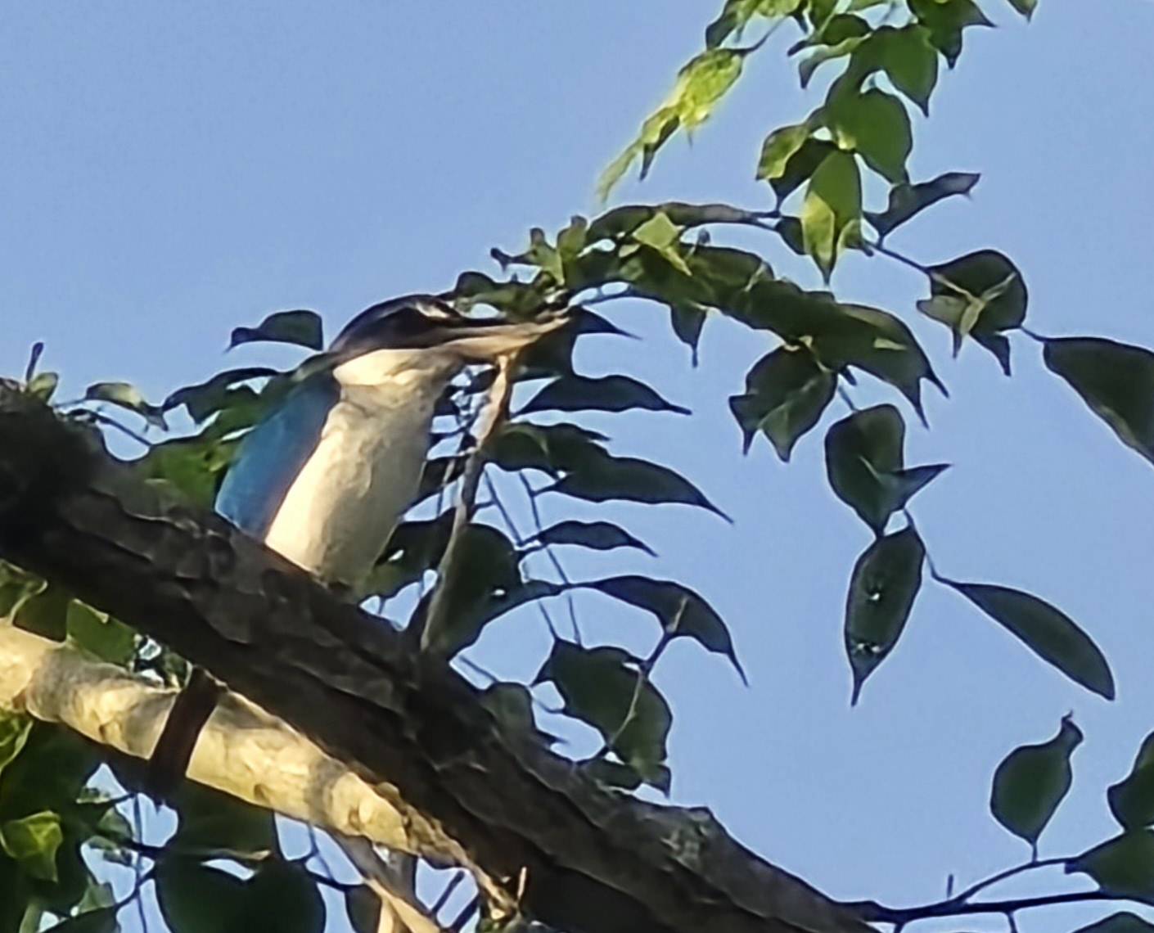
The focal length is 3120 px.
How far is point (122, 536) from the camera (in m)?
0.759
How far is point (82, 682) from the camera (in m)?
0.918
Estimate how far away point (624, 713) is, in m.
0.891
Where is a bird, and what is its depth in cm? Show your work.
Location: (343, 460)
Opposite edges: (146, 786), (450, 304)
Size in pixels = √((450 - 146)² + (786 - 304)²) = 570 px
Physical size ≈ 21.3 cm
Depth = focal length · physical size / size in pixels = 3120 · 21.3 / 570 = 116.6 cm
